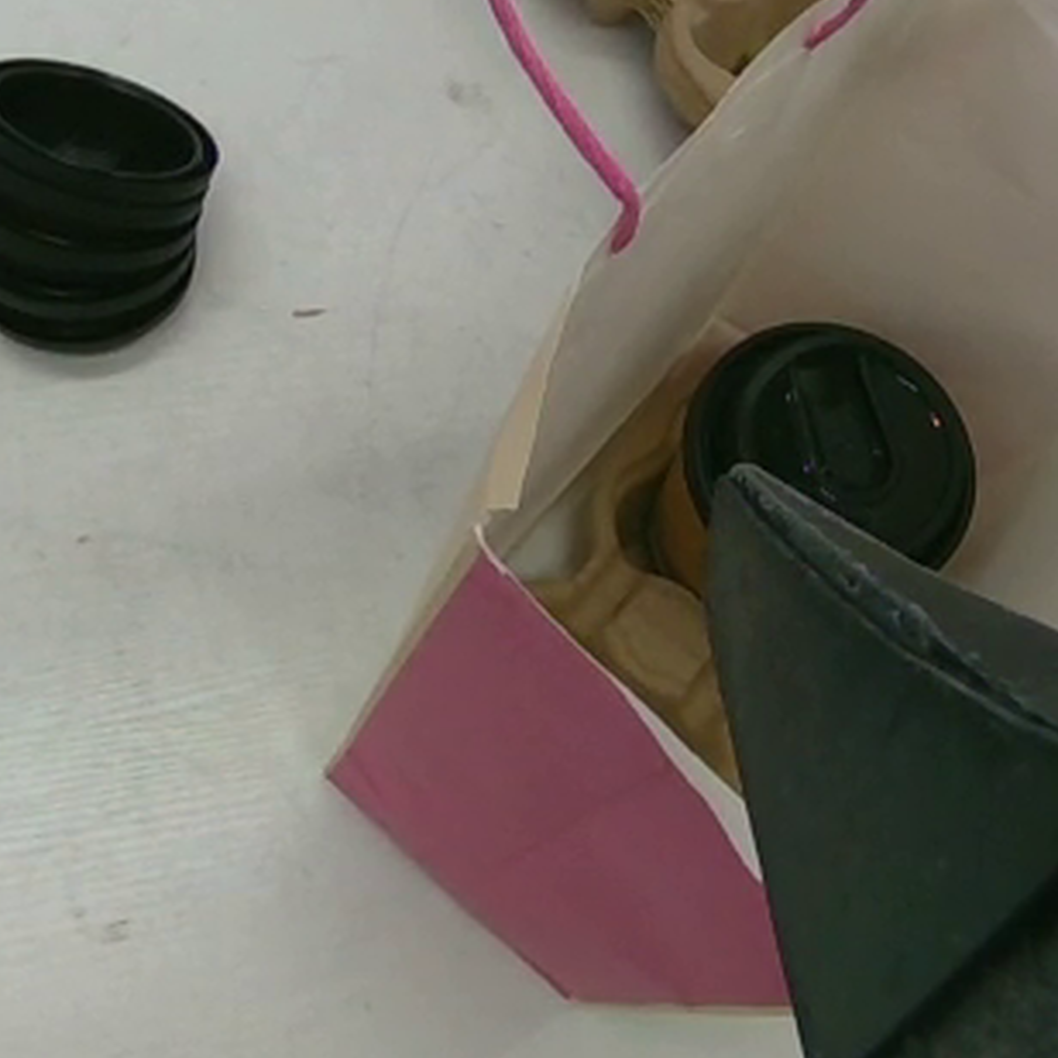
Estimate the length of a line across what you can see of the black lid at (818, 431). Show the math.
Actual size ~ 8.4 cm
Endpoints: (692, 406), (975, 464)
Size in the image = sqrt((975 - 692)**2 + (464 - 406)**2) = 289 px
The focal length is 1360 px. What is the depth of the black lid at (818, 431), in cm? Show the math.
Depth = focal length * actual size / size in the image = 1360 * 8.4 / 289 = 39.5 cm
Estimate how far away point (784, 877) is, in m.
0.118
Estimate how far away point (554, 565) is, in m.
0.484
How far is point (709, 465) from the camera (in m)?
0.400
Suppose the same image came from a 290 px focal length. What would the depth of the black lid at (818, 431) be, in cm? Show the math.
Depth = focal length * actual size / size in the image = 290 * 8.4 / 289 = 8.4 cm
